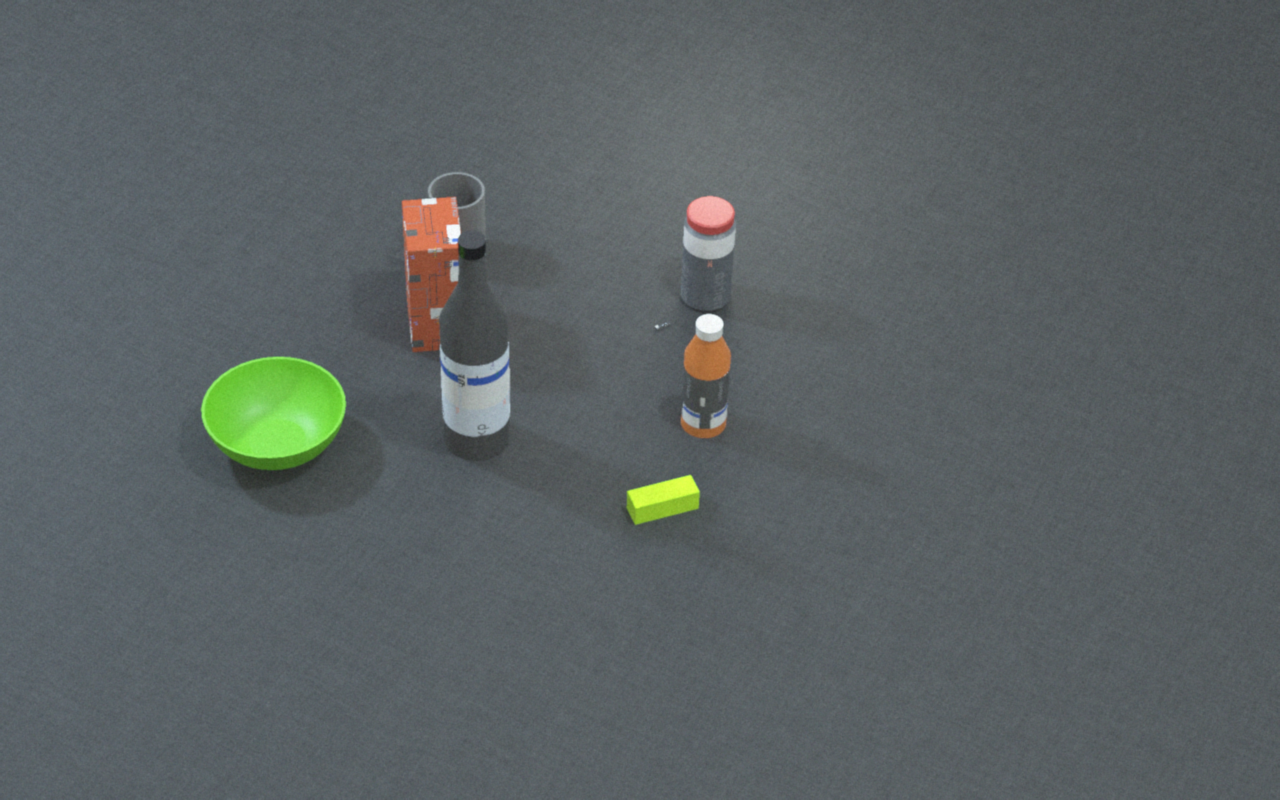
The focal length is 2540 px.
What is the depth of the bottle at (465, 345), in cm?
276.4
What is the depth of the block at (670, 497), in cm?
288.8
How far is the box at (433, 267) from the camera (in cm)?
306.5
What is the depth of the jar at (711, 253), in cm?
299.7
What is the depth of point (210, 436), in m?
2.838
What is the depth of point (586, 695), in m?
2.656
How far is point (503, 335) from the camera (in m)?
2.782
